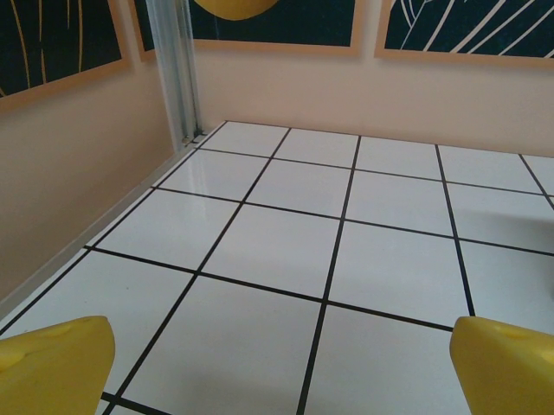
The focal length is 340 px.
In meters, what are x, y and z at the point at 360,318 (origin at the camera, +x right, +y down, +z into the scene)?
(0.057, 0.074, 0.231)

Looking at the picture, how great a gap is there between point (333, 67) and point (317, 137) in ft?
0.30

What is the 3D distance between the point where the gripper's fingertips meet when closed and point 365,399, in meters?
0.13

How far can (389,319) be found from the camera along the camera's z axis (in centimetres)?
23.0

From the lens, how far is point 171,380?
0.20m

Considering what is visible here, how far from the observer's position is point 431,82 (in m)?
0.42

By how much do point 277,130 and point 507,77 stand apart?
28.9 cm

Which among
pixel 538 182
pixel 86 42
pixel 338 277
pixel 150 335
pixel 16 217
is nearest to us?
pixel 150 335

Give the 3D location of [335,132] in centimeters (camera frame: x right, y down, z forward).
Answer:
(8.5, -10.9, 48.7)

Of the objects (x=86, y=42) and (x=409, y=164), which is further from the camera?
(x=409, y=164)

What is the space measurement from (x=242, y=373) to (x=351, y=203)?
199mm

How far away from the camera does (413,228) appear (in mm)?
309

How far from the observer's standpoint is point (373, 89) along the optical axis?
0.45m

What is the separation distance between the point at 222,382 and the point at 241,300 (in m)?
0.06

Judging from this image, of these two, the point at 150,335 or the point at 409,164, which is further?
the point at 409,164

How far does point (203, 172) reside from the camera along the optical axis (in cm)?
39.3

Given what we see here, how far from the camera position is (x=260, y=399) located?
0.19 meters

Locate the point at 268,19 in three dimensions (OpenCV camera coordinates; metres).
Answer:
(-0.008, -0.243, 0.435)

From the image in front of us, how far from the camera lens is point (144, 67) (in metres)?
0.44

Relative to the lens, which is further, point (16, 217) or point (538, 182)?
point (538, 182)

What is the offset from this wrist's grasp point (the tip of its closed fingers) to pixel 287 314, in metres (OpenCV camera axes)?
(0.007, 0.037, 0.140)

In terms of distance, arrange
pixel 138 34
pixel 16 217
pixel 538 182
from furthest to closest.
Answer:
pixel 138 34 → pixel 538 182 → pixel 16 217

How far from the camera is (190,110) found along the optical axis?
516mm

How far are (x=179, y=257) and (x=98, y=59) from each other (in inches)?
9.73

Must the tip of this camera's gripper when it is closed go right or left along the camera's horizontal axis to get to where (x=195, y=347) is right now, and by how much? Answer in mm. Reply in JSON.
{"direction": "left", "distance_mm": 52}

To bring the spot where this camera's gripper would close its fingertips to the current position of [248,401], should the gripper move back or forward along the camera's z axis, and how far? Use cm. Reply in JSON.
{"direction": "forward", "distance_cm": 9.3}

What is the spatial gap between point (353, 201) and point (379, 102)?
182 mm
